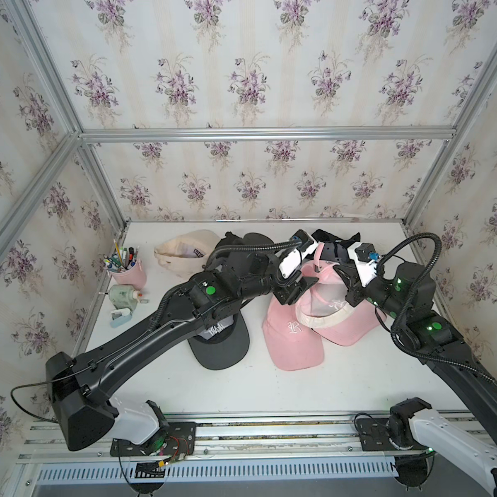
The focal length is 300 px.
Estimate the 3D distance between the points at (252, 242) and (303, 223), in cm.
81.4
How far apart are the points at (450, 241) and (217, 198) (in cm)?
85.8
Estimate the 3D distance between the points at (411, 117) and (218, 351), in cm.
93.7
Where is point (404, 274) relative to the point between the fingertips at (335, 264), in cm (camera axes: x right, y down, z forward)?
8.1, 1.0, -18.3
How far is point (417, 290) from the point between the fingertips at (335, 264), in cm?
22.8
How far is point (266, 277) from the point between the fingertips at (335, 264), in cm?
25.4
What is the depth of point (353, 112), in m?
0.96
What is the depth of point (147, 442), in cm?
62.8
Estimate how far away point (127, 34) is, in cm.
78.7
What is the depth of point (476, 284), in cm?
93.2
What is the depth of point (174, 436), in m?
0.74
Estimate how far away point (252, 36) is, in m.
0.80
